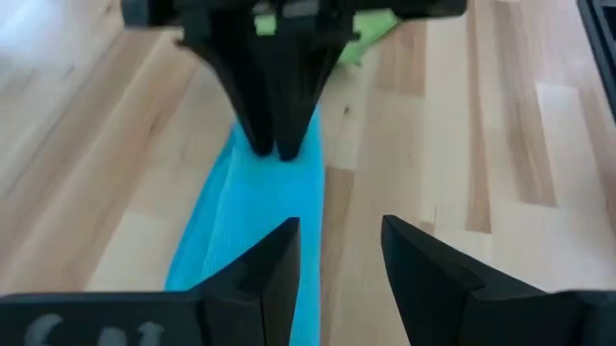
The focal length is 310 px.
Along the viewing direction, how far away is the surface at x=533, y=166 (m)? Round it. 0.21 meters
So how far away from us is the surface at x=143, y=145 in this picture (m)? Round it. 0.21 meters
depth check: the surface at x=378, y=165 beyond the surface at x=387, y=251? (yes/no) yes
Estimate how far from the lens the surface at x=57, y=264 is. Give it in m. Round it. 0.17 meters
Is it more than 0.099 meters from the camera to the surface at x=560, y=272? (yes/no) yes
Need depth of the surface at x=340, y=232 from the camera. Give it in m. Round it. 0.19 meters
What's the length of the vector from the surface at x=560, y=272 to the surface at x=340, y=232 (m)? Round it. 0.13 meters
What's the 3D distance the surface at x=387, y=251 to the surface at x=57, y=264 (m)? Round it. 0.19 meters
